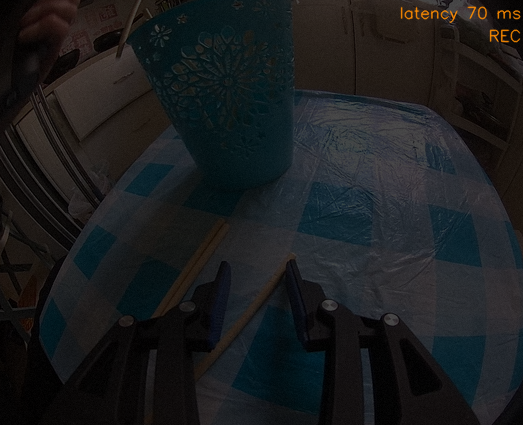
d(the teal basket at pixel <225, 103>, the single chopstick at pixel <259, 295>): 4.9 inches
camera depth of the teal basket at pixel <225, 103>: 4.7 inches
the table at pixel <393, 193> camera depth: 6.0 inches
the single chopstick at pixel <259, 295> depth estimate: 4.7 inches
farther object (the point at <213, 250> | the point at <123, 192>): the point at <123, 192>
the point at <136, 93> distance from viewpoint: 33.8 inches
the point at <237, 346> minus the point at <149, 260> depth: -2.0 inches
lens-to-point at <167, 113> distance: 5.4 inches
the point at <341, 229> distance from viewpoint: 5.5 inches
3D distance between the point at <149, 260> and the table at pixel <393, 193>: 8.5 inches
